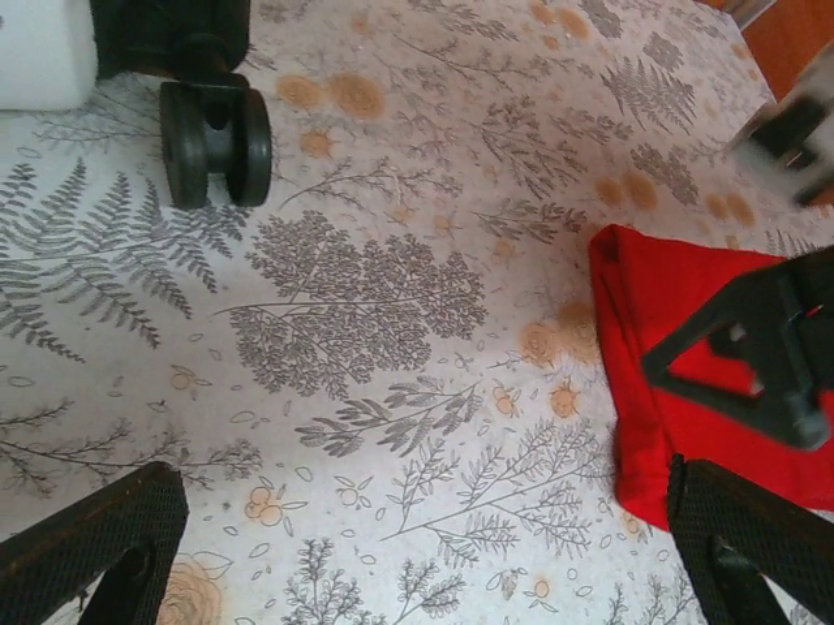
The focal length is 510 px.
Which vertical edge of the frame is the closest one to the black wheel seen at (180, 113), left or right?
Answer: Left.
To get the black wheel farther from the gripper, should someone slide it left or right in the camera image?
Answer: Left.
